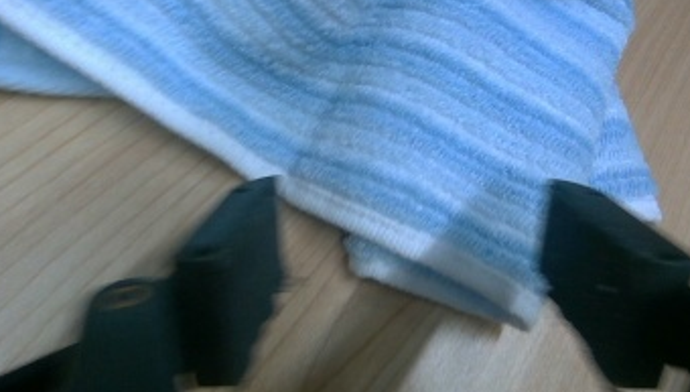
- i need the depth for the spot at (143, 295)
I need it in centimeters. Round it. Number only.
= 7
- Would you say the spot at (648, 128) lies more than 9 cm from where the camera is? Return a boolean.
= true
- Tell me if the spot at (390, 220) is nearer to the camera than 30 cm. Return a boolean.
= true
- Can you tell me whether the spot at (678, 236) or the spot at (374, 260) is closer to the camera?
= spot at (374, 260)
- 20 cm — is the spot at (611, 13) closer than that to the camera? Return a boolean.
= true
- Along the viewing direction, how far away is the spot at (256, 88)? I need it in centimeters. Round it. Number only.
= 13
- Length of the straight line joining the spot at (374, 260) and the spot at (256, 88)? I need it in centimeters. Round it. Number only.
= 6
